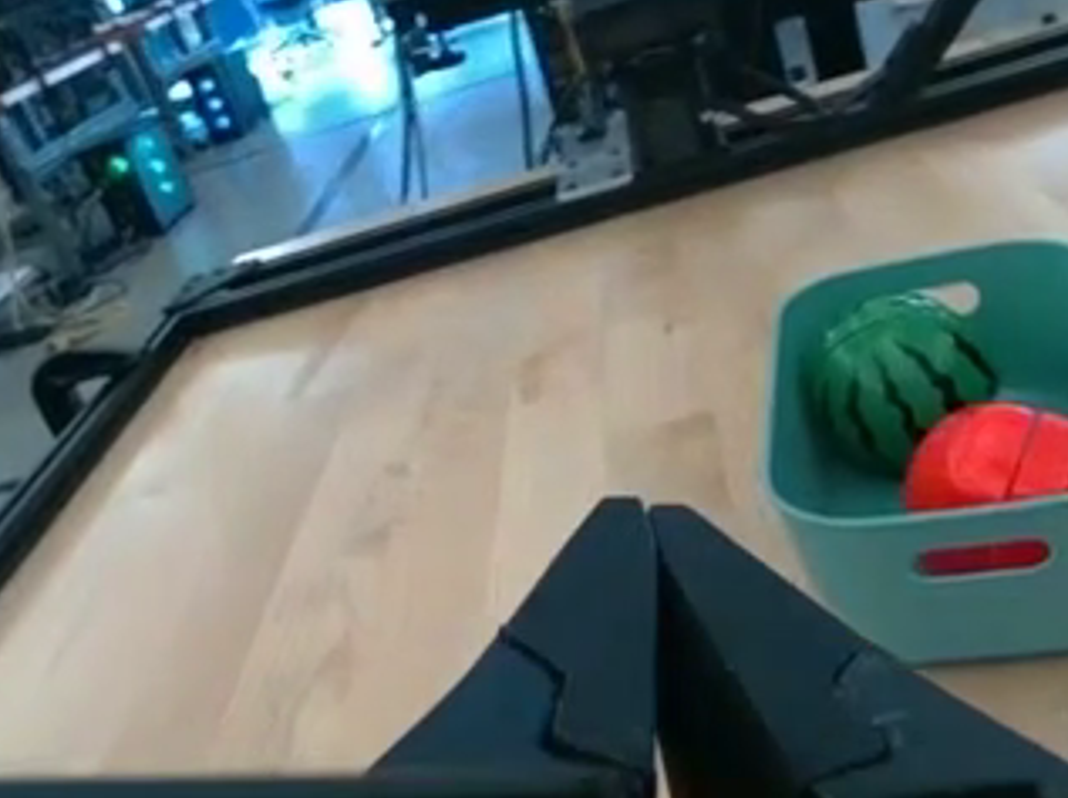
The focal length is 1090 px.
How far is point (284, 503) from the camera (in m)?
0.512
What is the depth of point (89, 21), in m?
4.520
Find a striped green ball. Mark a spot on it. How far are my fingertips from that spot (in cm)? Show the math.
Where the fingertips would meet: pixel (659, 561), depth ≈ 11.0 cm
Striped green ball: pixel (897, 372), depth ≈ 34.9 cm
Ahead = object depth − fingertip depth = 34.9 − 11.0 = 23.9 cm
Right of the fingertips ≈ 9.9 cm
Down from the fingertips ≈ -1.9 cm
Total distance = √(ahead² + right² + down²) = √(23.9² + 9.9² + (-1.9)²) = 25.9 cm
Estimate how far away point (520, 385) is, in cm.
54.6
